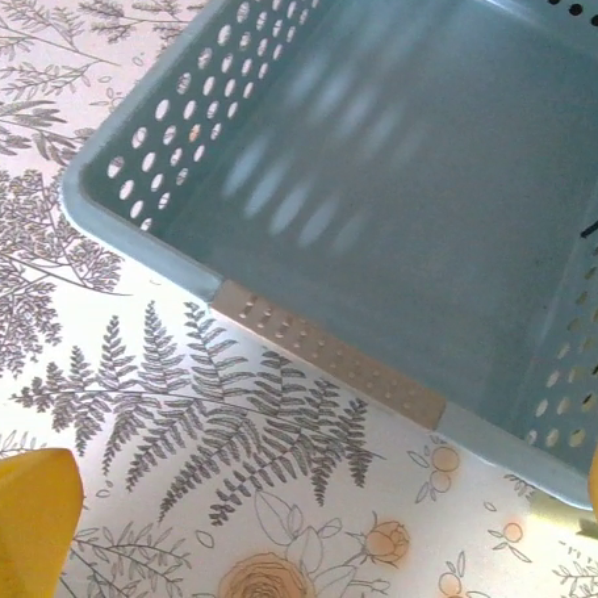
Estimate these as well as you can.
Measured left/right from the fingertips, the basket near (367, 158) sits 2 cm right.
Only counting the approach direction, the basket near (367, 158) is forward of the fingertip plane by 21 cm.
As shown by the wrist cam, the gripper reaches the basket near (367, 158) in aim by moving up.
